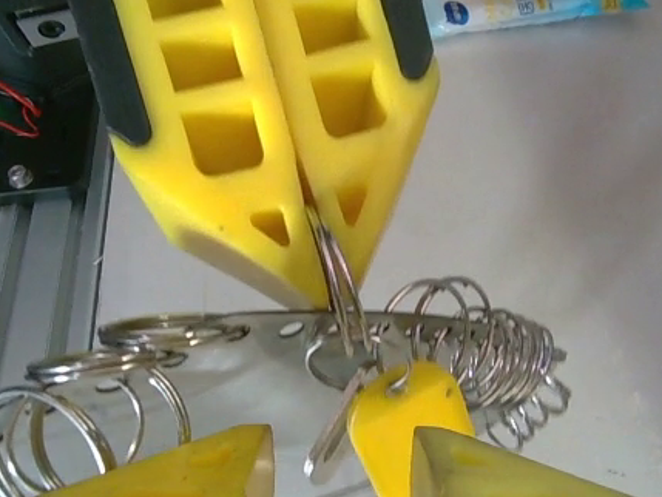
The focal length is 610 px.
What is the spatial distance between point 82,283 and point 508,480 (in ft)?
0.933

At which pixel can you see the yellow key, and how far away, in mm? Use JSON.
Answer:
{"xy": [398, 420], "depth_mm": 109}

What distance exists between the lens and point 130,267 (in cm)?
31.9

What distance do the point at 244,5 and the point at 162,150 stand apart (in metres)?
0.024

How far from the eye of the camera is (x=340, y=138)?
9.1 centimetres

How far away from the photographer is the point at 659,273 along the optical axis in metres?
0.306

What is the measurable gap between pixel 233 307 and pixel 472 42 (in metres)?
0.249

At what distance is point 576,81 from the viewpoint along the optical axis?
386 mm

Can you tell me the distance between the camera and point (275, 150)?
0.089 m

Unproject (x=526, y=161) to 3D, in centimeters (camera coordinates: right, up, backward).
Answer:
(11.4, 5.1, -35.0)

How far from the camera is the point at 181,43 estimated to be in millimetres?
87

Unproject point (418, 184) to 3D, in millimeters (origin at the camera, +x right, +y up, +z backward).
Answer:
(50, 36, -343)

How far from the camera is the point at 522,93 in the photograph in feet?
1.252

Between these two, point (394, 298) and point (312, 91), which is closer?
point (312, 91)

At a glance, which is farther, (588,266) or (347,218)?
(588,266)

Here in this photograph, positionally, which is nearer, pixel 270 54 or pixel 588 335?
pixel 270 54

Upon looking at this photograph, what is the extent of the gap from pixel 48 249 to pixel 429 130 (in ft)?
0.745

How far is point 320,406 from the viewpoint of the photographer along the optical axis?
0.898 ft
